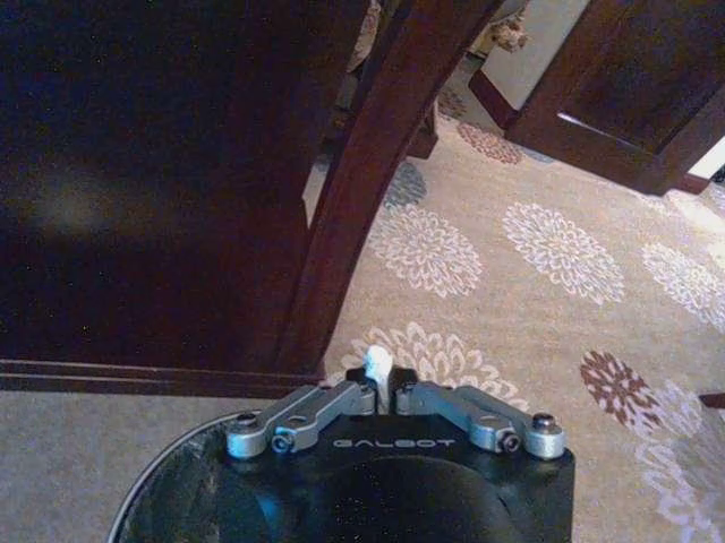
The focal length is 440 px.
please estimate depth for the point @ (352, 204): 51.7 cm from the camera.
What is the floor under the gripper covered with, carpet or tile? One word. Carpet
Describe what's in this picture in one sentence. A robot gripper with silver fingers holds a small white object next to dark wooden furniture, above a beige floor with a flower pattern.
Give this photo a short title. Robot gripper beside dark wood furniture
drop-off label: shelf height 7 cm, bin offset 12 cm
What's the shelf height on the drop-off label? The shelf height is 7 cm.
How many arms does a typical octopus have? Eight arms
